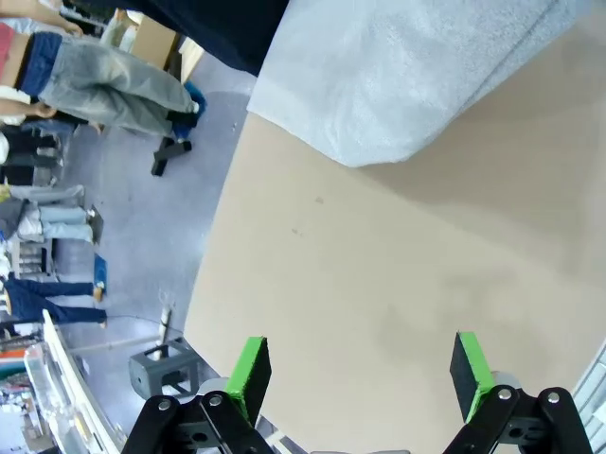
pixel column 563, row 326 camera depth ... 28 centimetres
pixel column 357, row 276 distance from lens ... 42 centimetres
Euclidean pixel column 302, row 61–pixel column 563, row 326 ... 49 centimetres
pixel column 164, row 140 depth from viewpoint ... 209 centimetres
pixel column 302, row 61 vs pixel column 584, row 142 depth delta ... 20 centimetres
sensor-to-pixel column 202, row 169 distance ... 191 centimetres
